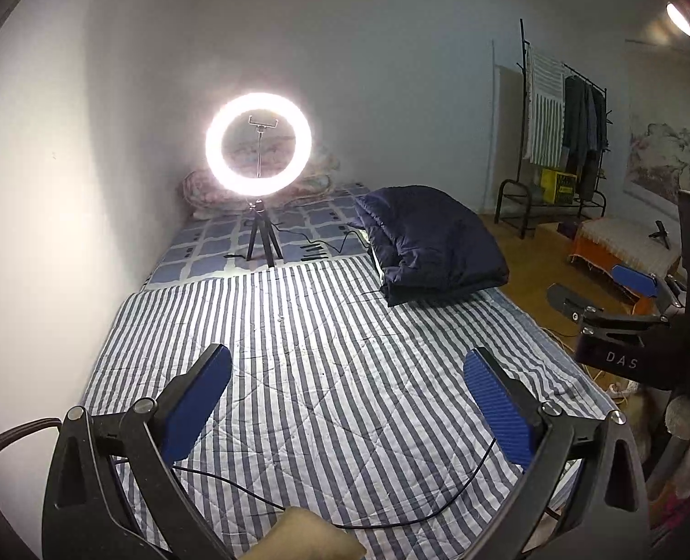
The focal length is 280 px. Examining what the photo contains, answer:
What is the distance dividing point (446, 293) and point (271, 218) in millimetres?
898

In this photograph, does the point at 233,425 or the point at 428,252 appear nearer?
the point at 233,425

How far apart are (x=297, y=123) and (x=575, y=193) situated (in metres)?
3.027

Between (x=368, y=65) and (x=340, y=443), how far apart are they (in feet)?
6.856

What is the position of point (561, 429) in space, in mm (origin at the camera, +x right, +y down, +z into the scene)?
(64, 45, 56)

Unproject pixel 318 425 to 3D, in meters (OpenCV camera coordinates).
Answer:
(-0.040, 0.223, 0.389)

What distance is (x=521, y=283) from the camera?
4.546ft

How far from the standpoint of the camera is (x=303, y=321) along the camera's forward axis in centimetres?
60.8

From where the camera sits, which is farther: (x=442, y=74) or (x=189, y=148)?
(x=442, y=74)

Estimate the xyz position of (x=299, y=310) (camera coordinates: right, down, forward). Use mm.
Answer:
(-104, 69, 643)

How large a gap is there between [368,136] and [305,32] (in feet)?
2.935

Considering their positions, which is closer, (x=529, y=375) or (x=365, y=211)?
(x=529, y=375)

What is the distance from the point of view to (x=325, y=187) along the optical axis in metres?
1.400

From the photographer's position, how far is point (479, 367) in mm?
101

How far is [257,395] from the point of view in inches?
17.05

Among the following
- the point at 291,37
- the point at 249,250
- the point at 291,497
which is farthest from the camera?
the point at 291,37

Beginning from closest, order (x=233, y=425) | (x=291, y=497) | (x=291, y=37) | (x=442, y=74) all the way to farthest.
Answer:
(x=291, y=497), (x=233, y=425), (x=291, y=37), (x=442, y=74)

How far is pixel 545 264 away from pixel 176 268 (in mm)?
2086

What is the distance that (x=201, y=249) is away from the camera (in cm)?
94.3

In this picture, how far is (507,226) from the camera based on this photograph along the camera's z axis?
2168 mm

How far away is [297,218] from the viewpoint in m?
1.203

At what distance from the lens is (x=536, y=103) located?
5.291 ft

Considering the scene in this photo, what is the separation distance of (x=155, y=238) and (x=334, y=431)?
996 millimetres
